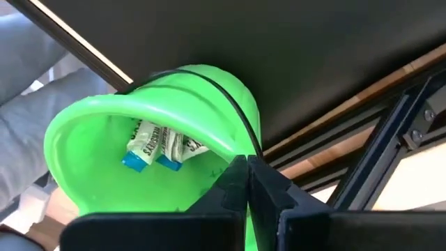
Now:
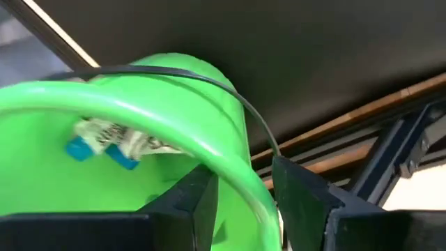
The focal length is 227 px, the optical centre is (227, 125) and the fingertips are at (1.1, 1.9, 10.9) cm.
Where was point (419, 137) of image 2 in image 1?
[420, 108]
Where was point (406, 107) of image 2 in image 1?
[410, 82]
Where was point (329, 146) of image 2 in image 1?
[340, 128]
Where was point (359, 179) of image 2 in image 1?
[366, 155]
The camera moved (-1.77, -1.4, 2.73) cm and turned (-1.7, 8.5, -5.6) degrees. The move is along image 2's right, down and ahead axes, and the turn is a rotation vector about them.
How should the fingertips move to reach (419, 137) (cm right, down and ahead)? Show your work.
Same point in image 1: (420, 108)
Lens distortion: small
With the camera's turn undone = (420, 108) rotated by (1.7, -8.5, 5.6) degrees = (369, 119)
Disparity in x = 369 − 419 = -50 px
Pixels from centre = 369 − 227 = 142 px
Depth = (focal length × move right − pixels from centre × move ahead) ÷ disparity = (227 × (-1.77) − 142 × 2.73) ÷ (-50) = (-401.79 − 387.66) ÷ (-50) = -789.45 ÷ (-50) = 15.8 cm
Right of the camera ≈ 13.5 cm
Down from the camera ≈ 0.9 cm
Offset = (right, down, depth) − fingertips = (13.5, 0.9, 15.8) − (1.1, 1.9, 10.9) = (12.4, -1.0, 4.9) cm
Between the fingers? no
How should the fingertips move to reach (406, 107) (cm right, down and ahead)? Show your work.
Same point in image 1: (410, 82)
Lens distortion: small
With the camera's turn undone = (410, 82) rotated by (1.7, -8.5, 5.6) degrees = (364, 94)
Disparity in x = 364 − 406 = -42 px
Pixels from centre = 364 − 227 = 137 px
Depth = (focal length × move right − pixels from centre × move ahead) ÷ disparity = (227 × (-1.77) − 137 × 2.73) ÷ (-42) = (-401.79 − 374.01) ÷ (-42) = -775.8 ÷ (-42) = 18.5 cm
Right of the camera ≈ 14.8 cm
Down from the camera ≈ -1.5 cm
Offset = (right, down, depth) − fingertips = (14.8, -1.5, 18.5) − (1.1, 1.9, 10.9) = (13.7, -3.4, 7.6) cm
Between the fingers? no
